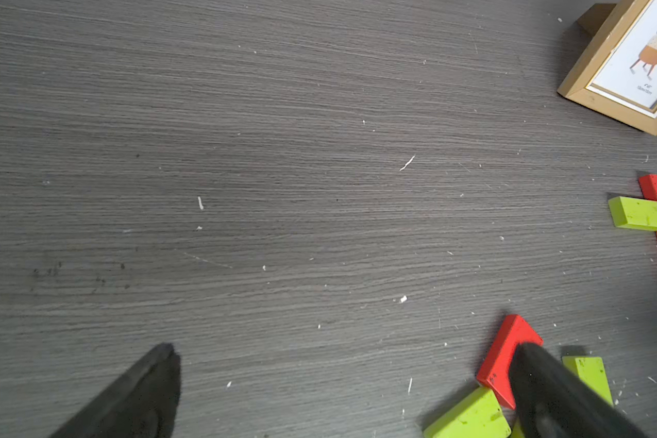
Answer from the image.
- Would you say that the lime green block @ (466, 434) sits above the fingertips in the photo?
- no
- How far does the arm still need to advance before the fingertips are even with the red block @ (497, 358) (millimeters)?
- 117mm
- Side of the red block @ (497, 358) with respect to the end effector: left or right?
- right
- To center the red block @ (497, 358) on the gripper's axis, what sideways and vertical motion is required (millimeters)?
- 124mm to the right, then 159mm down
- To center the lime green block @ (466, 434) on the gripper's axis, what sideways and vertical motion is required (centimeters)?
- 8.9cm to the right, then 17.9cm down
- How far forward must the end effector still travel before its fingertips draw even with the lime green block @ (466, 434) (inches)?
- 3.0in
